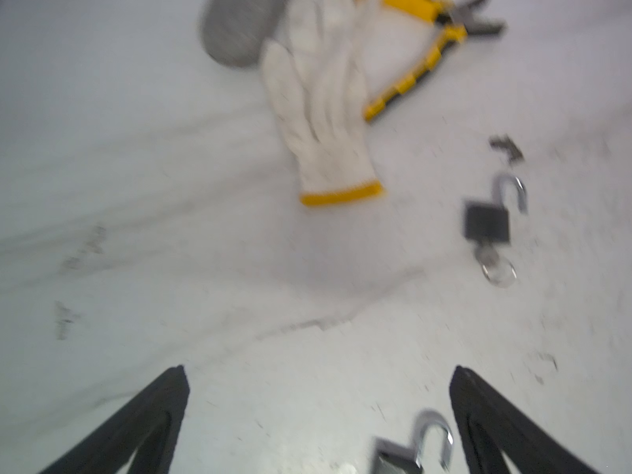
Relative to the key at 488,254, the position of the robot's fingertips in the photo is lower.
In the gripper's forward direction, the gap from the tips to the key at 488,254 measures 0.125 m.
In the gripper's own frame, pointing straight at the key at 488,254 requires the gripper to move down.
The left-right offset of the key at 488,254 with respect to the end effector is 0.140 m to the right.
